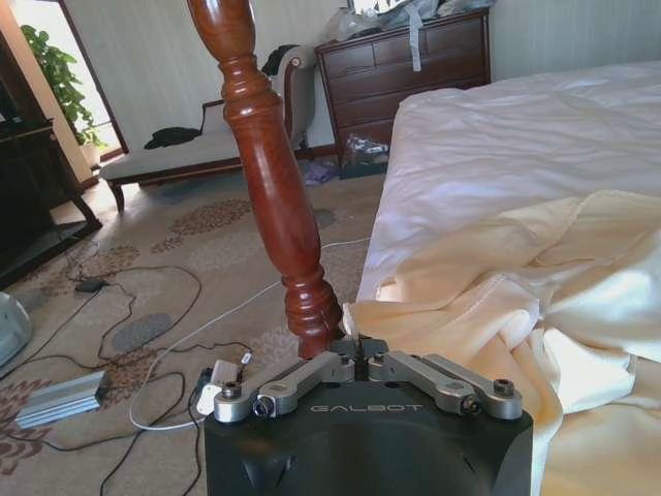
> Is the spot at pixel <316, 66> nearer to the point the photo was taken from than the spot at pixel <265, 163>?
No
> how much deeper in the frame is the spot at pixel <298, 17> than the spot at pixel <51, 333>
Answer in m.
1.37 m
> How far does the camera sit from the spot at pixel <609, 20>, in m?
2.92 m
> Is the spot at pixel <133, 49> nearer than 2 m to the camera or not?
No
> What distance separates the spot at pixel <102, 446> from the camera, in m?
1.19 m
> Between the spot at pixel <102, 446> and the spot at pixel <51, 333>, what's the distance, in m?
0.92 m
